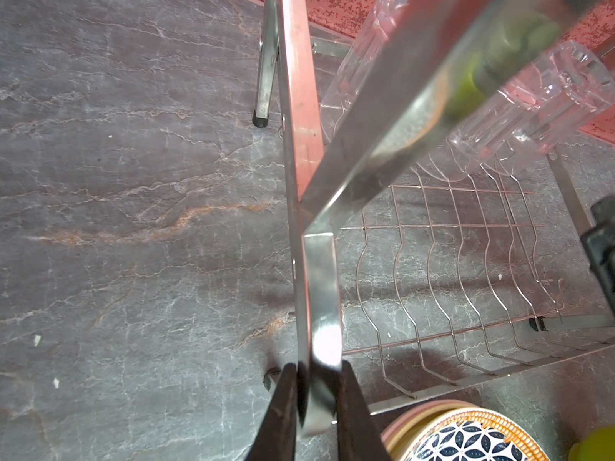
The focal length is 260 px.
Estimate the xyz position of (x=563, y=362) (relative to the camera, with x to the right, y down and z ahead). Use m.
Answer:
(0.302, 0.145, 0.295)

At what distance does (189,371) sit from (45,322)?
9.8 cm

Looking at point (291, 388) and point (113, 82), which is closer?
point (291, 388)

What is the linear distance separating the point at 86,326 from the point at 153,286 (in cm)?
4.5

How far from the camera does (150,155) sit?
0.231 m

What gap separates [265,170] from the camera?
0.848 feet

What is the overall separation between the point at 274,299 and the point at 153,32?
280 millimetres

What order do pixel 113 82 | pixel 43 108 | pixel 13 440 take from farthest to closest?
pixel 113 82 > pixel 43 108 > pixel 13 440

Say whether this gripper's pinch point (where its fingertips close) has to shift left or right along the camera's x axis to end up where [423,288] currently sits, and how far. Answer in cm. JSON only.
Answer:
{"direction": "right", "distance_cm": 12.0}

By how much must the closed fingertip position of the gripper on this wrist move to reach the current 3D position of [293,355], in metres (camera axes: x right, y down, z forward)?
(-0.013, 0.047, 0.122)

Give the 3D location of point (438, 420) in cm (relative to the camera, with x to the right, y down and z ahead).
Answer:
(9.3, 12.5, 18.0)

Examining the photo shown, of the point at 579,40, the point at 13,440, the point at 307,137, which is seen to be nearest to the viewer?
the point at 307,137

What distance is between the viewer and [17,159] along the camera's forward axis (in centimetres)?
20.3

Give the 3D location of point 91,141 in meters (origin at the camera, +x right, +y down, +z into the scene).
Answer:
(-0.179, -0.069, 0.221)

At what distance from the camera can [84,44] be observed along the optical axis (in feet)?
0.801

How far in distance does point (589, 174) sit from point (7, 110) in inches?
29.61

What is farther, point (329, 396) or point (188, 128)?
point (188, 128)

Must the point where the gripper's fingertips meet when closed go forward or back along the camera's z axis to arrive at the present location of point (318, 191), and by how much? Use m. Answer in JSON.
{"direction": "back", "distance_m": 0.019}

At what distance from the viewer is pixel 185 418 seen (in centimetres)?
18.5

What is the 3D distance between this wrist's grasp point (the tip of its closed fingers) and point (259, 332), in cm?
13.0

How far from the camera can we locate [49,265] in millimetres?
189

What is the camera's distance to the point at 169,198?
22.5 centimetres

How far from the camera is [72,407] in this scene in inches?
6.75

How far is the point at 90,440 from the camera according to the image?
0.169 m

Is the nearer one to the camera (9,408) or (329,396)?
(329,396)

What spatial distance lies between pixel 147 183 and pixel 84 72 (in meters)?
0.114

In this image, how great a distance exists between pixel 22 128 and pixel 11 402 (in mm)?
184
